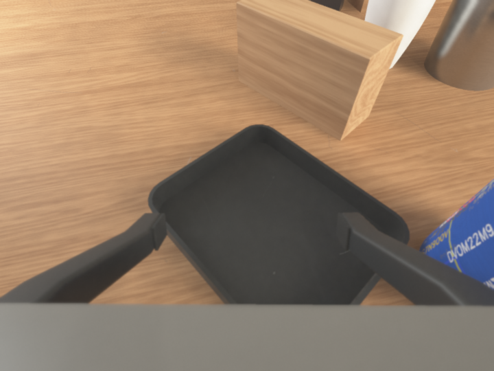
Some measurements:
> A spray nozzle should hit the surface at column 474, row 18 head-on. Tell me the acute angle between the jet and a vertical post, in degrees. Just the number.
89
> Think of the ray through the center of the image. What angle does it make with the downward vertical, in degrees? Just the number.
37
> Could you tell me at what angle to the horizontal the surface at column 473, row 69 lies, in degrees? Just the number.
86
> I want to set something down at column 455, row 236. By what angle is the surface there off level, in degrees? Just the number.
90
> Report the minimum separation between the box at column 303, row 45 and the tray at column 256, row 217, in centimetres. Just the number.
4.3
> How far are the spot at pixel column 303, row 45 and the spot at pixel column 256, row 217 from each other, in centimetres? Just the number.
12.8
